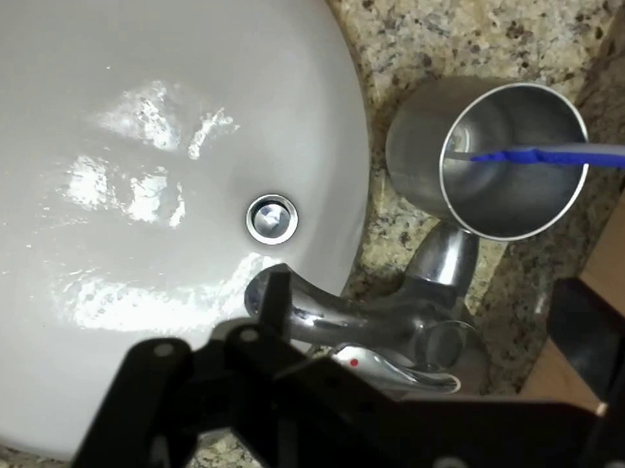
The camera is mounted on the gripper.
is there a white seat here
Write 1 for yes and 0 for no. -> 0
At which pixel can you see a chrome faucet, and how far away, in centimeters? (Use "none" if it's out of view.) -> (364,318), 28.7cm
